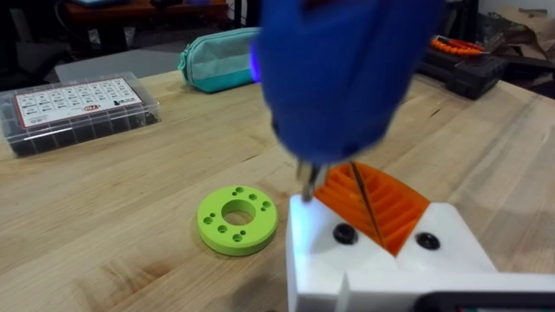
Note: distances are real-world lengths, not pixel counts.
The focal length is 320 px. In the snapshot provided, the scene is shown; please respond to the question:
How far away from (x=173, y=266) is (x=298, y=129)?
269 mm

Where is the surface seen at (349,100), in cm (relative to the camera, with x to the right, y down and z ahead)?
(1.8, -1.5, 7.8)

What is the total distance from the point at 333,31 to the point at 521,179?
55.7 centimetres

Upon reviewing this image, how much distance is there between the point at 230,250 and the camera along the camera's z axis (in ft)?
1.048

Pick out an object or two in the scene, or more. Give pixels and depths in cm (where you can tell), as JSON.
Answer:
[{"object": "clear parts box", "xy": [78, 109]}, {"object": "teal pouch", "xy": [217, 60], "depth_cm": 57.6}, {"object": "screwdriver", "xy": [342, 78], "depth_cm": 7.4}]

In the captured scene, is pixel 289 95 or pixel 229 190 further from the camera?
pixel 229 190

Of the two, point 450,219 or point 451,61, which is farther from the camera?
point 451,61

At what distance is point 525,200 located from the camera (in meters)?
0.446

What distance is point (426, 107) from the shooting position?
641 mm

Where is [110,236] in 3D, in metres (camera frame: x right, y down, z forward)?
(-0.171, 0.080, 0.329)

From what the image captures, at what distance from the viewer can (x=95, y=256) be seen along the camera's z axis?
30.9 cm

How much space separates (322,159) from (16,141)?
0.451m

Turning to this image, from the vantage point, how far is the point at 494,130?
0.592 meters

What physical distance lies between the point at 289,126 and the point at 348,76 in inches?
0.99

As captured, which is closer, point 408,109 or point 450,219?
point 450,219

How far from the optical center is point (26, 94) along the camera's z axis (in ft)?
1.501

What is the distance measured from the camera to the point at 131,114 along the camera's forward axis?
1.544 feet

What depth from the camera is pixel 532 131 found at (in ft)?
1.979
